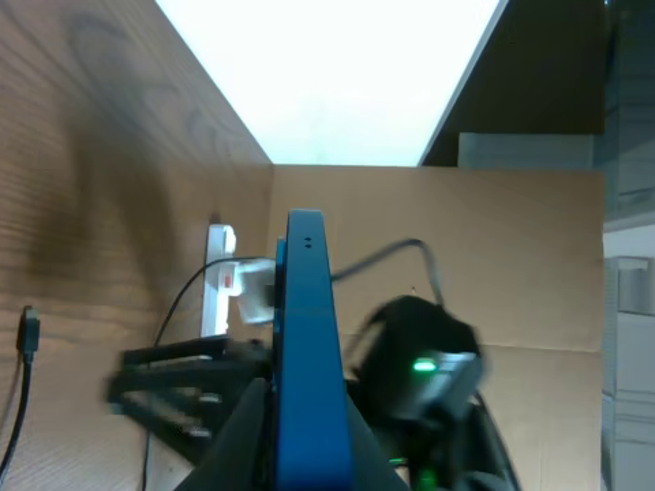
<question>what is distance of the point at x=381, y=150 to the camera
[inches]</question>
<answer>Depth: 38.2 inches.</answer>
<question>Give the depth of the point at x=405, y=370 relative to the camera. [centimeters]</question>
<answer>25.8 centimeters, roughly.</answer>
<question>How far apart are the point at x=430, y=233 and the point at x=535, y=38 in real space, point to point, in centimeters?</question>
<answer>They're about 50.8 centimeters apart.</answer>
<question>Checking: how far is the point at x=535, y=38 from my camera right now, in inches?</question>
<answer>Close to 41.0 inches.</answer>
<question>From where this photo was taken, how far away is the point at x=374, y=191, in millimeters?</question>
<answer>It's about 1077 millimeters away.</answer>
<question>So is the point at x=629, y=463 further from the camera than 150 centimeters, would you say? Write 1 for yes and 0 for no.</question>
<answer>1</answer>
